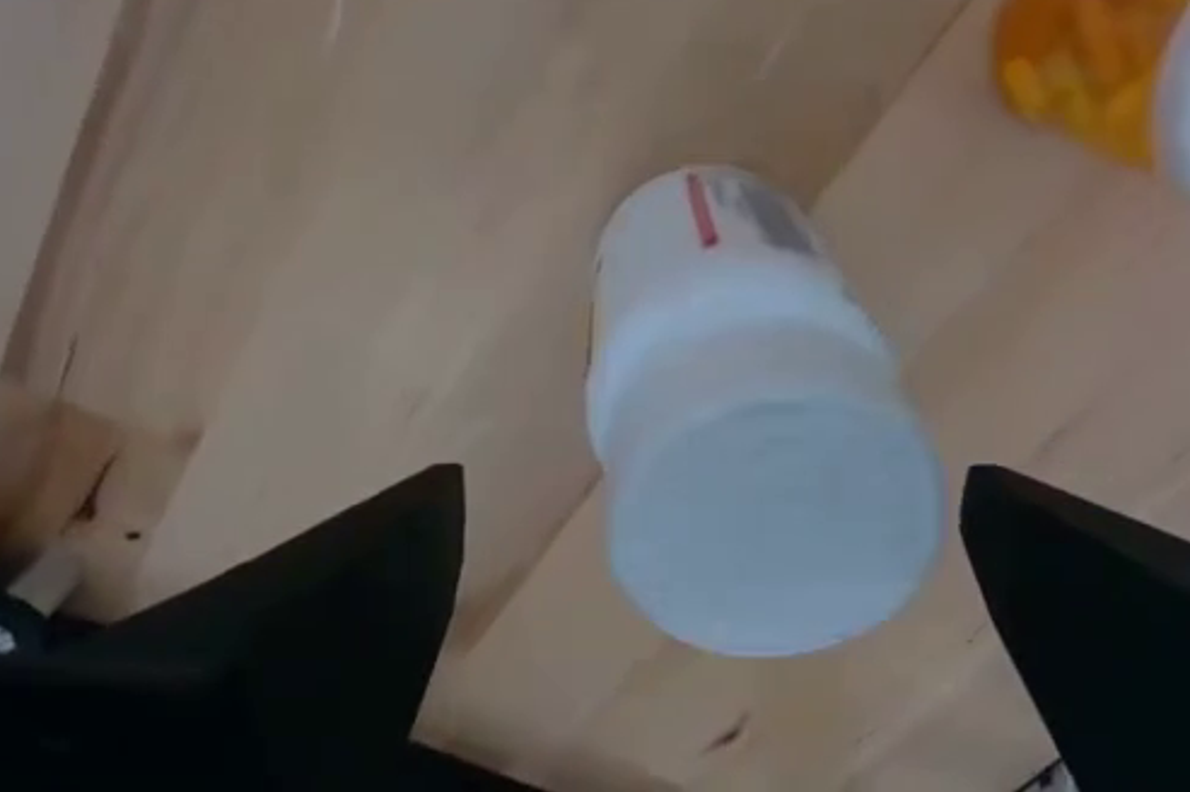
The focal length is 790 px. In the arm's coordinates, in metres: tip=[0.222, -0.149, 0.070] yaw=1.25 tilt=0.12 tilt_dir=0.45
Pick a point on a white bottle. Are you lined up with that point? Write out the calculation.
White bottle: pixel (759, 428)
Spot straight below the gripper: (726, 505)
Error right in the picture: about 0.003 m
Error up in the picture: about 0.015 m
Picture right, in the arm's axes = (cos(yaw), sin(yaw)) = (cos(1.25), sin(1.25)) = (0.315, 0.949)
Picture up, in the arm's axes = (-sin(yaw), cos(yaw)) = (-0.949, 0.315)
Move = error right * picture right + error up * picture up = 0.003 * (0.315, 0.949) + 0.015 * (-0.949, 0.315) = (-0.013, 0.008) m
Goal = tip + move = (0.222, -0.149) + (-0.013, 0.008) = (0.209, -0.141) m
Distance to move = sqrt((-0.013)^2 + 0.008^2) = 0.015 m
Lined up (within 0.02 m)? 0.015 < 0.02, so yes
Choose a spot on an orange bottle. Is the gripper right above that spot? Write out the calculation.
Orange bottle: pixel (1097, 44)
Spot straight below the gripper: (726, 505)
Error right in the picture: about 0.064 m
Error up in the picture: about 0.057 m
Picture right, in the arm's axes = (cos(yaw), sin(yaw)) = (cos(1.25), sin(1.25)) = (0.315, 0.949)
Picture up, in the arm's axes = (-sin(yaw), cos(yaw)) = (-0.949, 0.315)
Move = error right * picture right + error up * picture up = 0.064 * (0.315, 0.949) + 0.057 * (-0.949, 0.315) = (-0.034, 0.079) m
Goal = tip + move = (0.222, -0.149) + (-0.034, 0.079) = (0.188, -0.070) m
Distance to move = sqrt((-0.034)^2 + 0.079^2) = 0.086 m
Lined up (within 0.02 m)? 0.086 >= 0.02, so no
